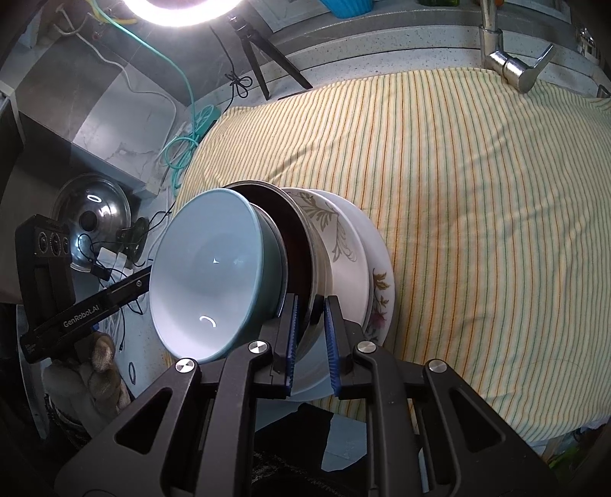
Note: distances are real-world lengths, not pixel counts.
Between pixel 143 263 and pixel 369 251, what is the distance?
1.861 feet

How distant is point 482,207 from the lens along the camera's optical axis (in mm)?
167

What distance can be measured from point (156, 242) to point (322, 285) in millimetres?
513

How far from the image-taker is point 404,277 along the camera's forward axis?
0.186 m

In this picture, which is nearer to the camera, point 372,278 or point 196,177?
point 372,278

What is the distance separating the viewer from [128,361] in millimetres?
428

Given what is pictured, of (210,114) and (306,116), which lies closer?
(306,116)

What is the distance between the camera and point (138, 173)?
0.516m

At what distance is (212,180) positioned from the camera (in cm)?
36.7

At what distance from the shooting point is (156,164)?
0.554 meters

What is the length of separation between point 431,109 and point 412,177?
0.339 ft

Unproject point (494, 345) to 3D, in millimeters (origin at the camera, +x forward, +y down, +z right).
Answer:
(131, 82, 149)

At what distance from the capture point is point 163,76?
1.513 ft

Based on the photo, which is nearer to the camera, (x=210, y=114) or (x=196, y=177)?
(x=196, y=177)

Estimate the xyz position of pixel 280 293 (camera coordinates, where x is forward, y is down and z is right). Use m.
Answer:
(0.119, 0.026, -0.014)

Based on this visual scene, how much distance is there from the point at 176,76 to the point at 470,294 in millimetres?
788

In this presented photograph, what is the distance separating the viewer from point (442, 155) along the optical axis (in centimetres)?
19.6
